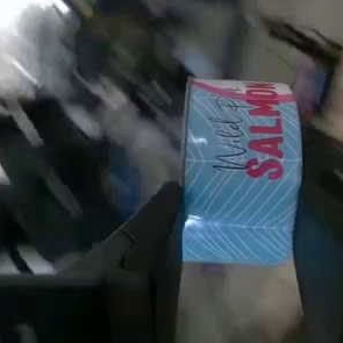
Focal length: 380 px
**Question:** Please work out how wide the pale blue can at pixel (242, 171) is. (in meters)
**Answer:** roughly 0.032 meters

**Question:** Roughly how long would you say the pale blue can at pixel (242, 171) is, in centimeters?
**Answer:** roughly 5.6 centimeters

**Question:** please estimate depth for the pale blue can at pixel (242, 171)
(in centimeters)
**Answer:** roughly 10.4 centimeters

